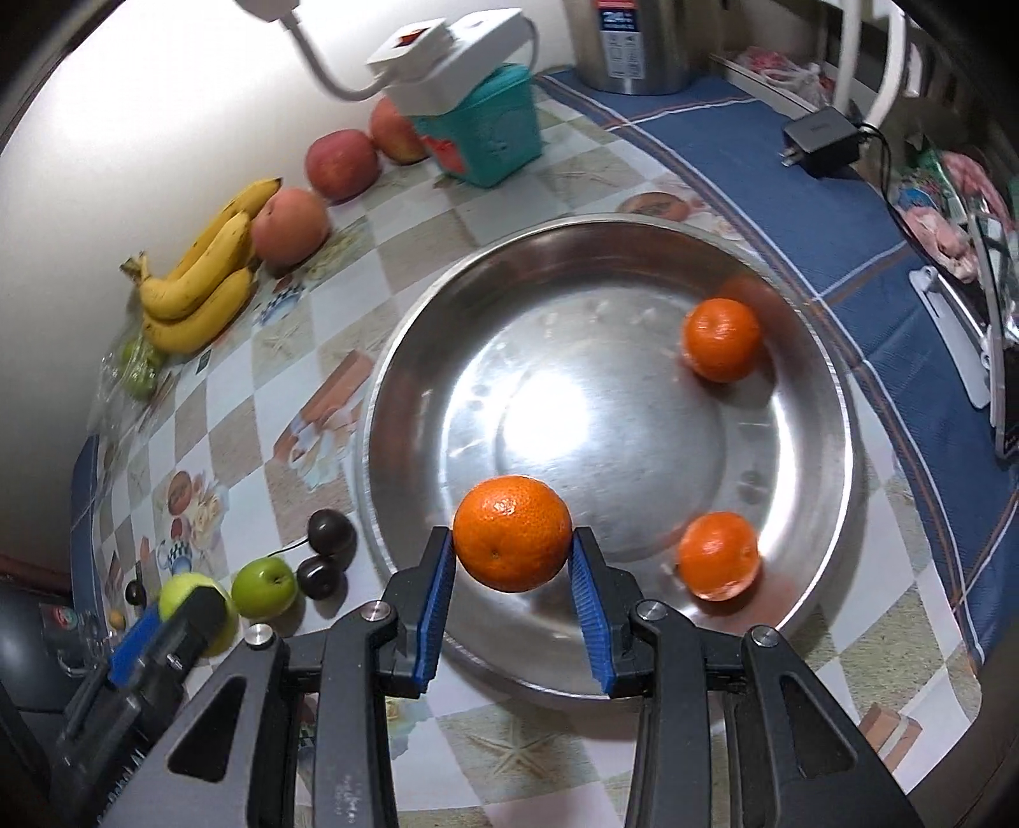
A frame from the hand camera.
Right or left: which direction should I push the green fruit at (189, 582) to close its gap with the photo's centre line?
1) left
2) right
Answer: 2
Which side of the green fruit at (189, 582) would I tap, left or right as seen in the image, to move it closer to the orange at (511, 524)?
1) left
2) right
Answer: 1
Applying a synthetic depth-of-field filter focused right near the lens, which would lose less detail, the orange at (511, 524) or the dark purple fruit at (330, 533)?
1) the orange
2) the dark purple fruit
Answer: 1
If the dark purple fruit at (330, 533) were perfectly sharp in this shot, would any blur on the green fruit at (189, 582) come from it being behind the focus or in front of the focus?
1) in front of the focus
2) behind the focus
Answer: 1
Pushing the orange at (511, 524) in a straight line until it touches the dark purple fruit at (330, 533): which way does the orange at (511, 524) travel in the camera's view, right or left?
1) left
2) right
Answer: 1
